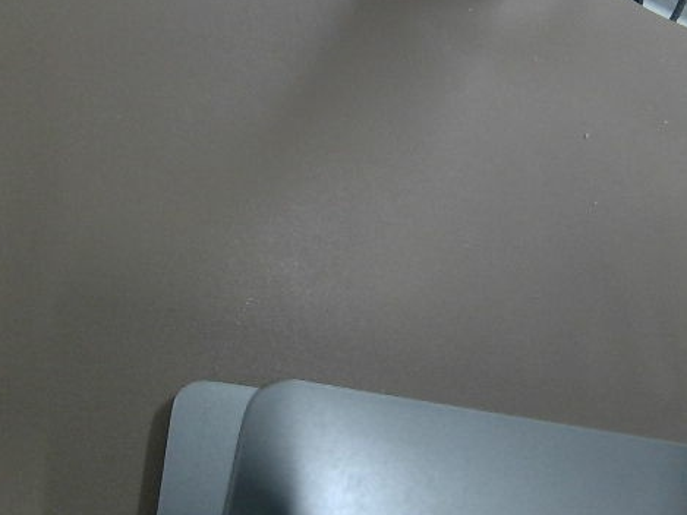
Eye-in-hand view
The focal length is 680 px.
**Give me the depth of the point at (223,128). Use inches.**
10.5 inches.

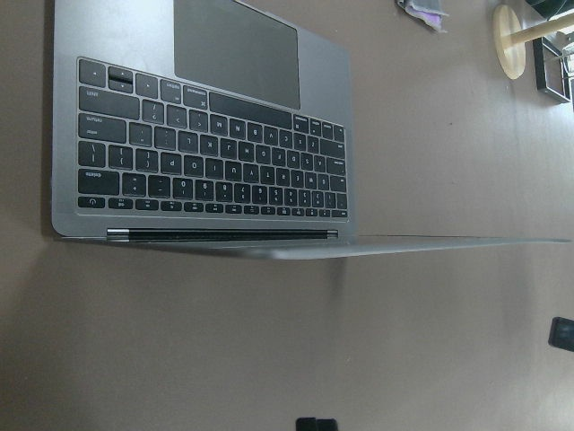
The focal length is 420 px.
**Give me the depth of the point at (303,25). Use inches.**
17.5 inches.

